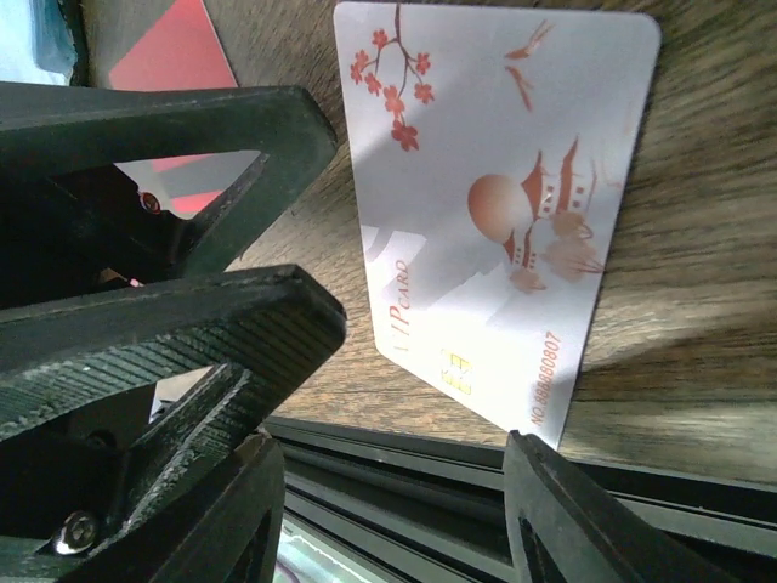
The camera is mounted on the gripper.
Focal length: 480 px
For the fingers to point right at the white card, the wrist-cam view says move up.
The white card lies to the gripper's right.
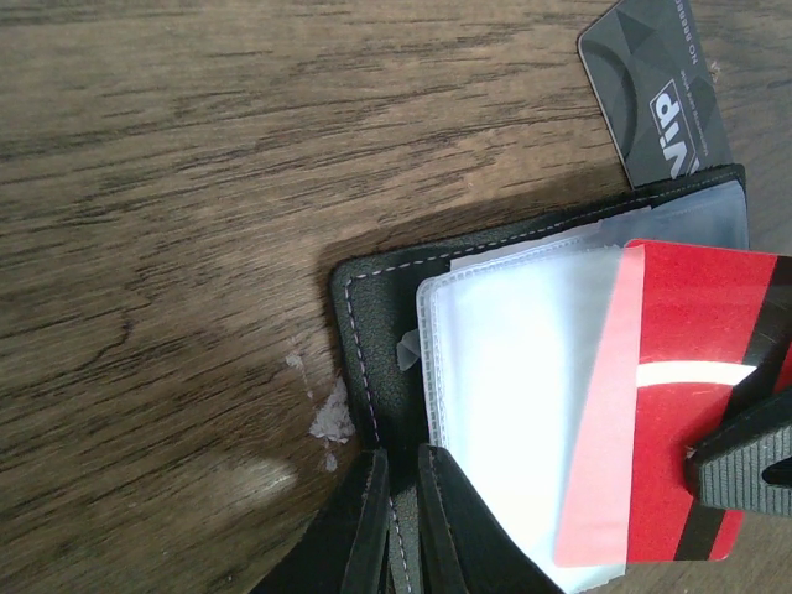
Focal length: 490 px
For the fingers to point right at the red VIP card seen at (x=715, y=303), the wrist-cam view says move up.
The dark grey card seen at (x=641, y=55) lies to the gripper's right.
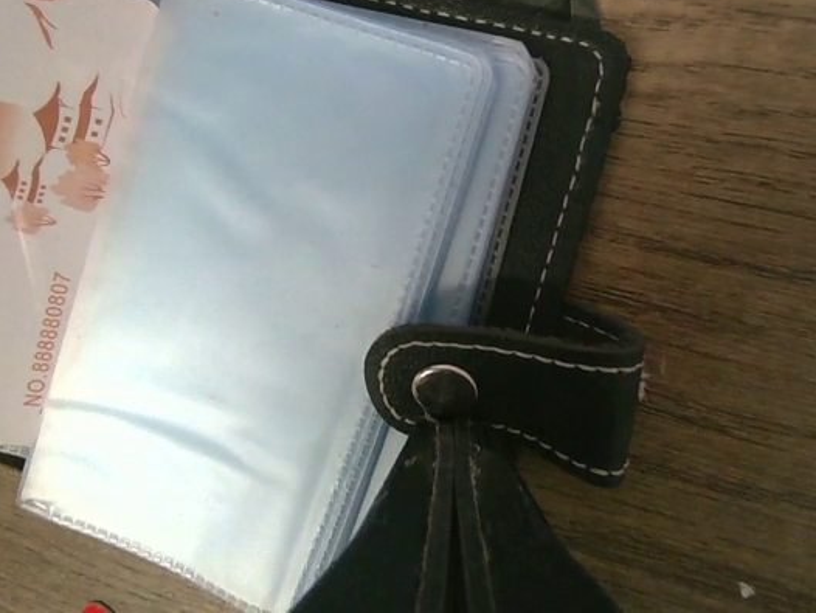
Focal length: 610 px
For the fingers to point right at the white card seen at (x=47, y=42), the wrist-cam view says move up.
The white card lies to the gripper's left.
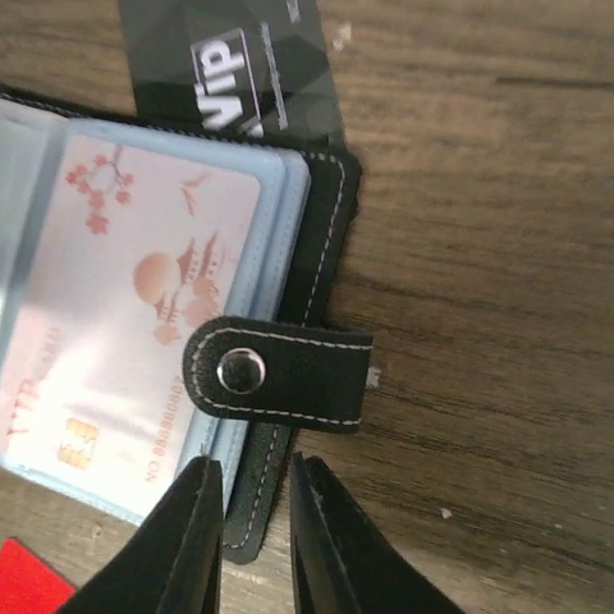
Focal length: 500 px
For the fingers to point right at the red VIP card seen at (x=21, y=585), the wrist-cam view says move down.
The red VIP card seen at (x=21, y=585) lies to the gripper's left.
